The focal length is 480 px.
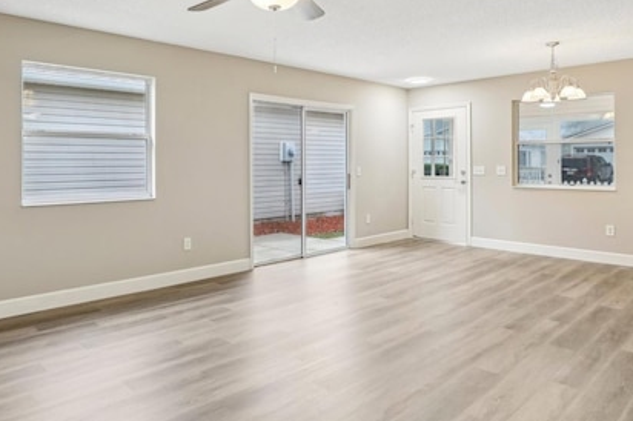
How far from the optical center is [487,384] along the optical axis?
2.93 meters

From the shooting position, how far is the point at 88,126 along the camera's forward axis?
430cm

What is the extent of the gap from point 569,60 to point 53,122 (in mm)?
5869

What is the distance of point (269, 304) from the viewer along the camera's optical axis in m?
4.35

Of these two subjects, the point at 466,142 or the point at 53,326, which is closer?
the point at 53,326

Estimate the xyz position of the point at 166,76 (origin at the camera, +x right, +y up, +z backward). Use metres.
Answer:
(-1.57, 1.41, -4.75)

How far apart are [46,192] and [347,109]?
4223mm

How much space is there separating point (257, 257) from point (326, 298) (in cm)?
187

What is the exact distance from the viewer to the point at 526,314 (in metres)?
4.24

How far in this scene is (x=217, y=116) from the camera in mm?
5214

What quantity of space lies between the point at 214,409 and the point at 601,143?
584 centimetres

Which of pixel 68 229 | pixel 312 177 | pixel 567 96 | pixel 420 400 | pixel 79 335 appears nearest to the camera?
pixel 420 400

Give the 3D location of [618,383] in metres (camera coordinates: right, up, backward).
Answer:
(1.73, -0.98, -3.01)

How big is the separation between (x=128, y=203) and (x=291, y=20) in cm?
234

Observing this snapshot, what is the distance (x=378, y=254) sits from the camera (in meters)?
6.67

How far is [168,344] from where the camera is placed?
3361 millimetres

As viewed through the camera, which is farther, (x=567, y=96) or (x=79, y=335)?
(x=567, y=96)

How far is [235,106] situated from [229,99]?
116 mm

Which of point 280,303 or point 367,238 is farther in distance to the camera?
point 367,238

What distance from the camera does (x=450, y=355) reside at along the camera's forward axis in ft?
10.9

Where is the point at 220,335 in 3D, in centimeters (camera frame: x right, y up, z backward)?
(-72, -92, -357)

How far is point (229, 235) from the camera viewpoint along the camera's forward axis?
5460 mm

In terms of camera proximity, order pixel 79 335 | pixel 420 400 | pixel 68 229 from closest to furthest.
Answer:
pixel 420 400
pixel 79 335
pixel 68 229
